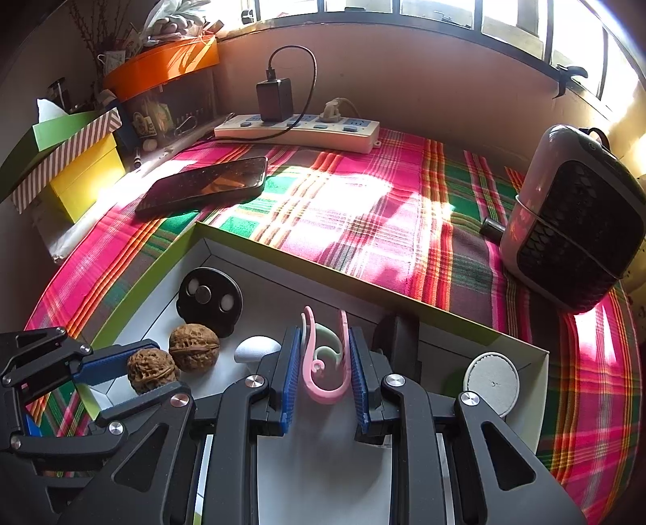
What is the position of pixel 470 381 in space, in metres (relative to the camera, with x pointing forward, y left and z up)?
(0.090, -0.068, -0.050)

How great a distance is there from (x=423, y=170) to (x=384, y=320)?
0.728 feet

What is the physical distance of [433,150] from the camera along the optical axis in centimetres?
30.7

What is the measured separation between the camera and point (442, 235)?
19.3 centimetres

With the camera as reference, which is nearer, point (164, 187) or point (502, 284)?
point (502, 284)

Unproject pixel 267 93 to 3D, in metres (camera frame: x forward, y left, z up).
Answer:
(0.282, 0.076, 0.252)

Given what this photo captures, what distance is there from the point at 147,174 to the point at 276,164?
0.775ft

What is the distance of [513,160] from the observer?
0.31 m

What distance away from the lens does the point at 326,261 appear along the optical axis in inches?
6.96

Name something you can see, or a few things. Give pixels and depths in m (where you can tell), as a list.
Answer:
- pink curved hook (323, 388)
- tray (321, 274): 0.134 m
- pale green hook (329, 334): 0.124 m

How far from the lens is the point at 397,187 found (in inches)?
9.39

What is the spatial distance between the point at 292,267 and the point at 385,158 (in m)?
0.22

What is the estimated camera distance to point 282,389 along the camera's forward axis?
0.07 metres

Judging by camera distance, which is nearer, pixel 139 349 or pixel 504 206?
pixel 139 349

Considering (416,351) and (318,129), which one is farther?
(318,129)

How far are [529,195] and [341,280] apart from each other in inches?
5.72

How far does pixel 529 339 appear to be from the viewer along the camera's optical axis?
5.07 inches

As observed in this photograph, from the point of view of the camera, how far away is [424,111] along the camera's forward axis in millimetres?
339
